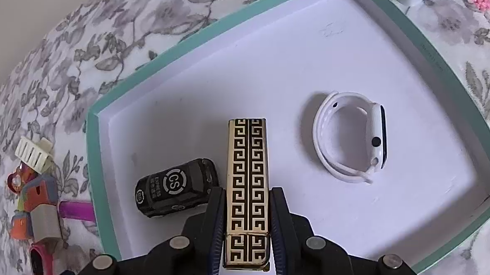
Q: Is the gripper opening of 0.03 meters too narrow to fit around the slim gold-and-black key-patterned case at (247, 190)? Reply YES or NO.
A: NO
Q: Compared to the slim gold-and-black key-patterned case at (247, 190), which way vertically is the white plastic smartwatch at (337, 100) in the image, down or up?
A: up
Q: Across the image, toward the slim gold-and-black key-patterned case at (247, 190), which way does the white plastic smartwatch at (337, 100) need to go? Left or right?
A: left
